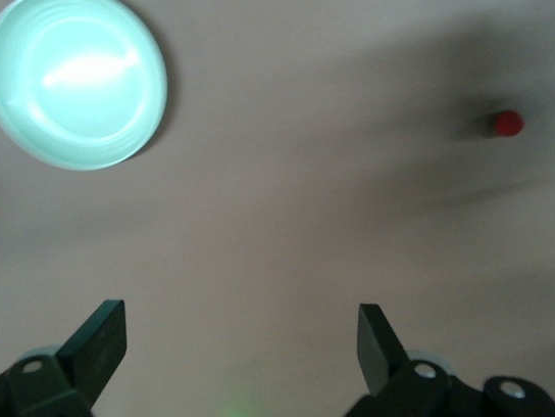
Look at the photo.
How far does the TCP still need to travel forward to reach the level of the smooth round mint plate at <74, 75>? 30.4 cm
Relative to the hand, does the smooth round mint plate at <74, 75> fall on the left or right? left
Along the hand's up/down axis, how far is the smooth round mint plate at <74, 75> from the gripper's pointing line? 15.3 cm up
